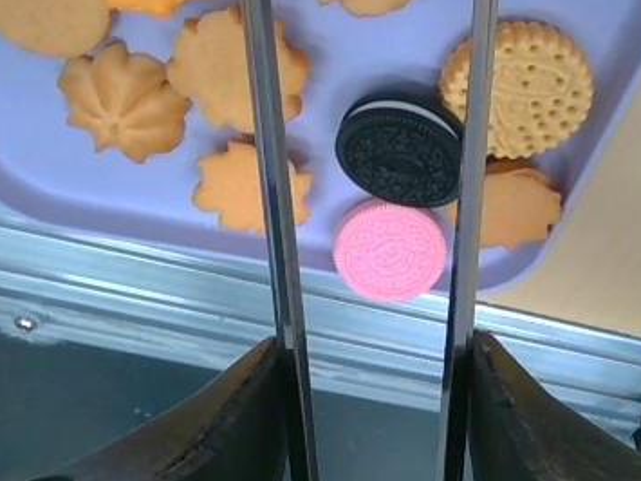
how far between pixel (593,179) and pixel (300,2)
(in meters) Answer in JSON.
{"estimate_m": 0.124}
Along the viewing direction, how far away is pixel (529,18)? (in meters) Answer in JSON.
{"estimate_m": 0.214}
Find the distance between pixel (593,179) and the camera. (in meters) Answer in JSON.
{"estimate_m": 0.258}
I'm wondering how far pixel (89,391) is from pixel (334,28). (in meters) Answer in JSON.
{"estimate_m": 0.261}
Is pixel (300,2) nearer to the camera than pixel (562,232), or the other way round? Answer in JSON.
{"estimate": "pixel (300,2)"}
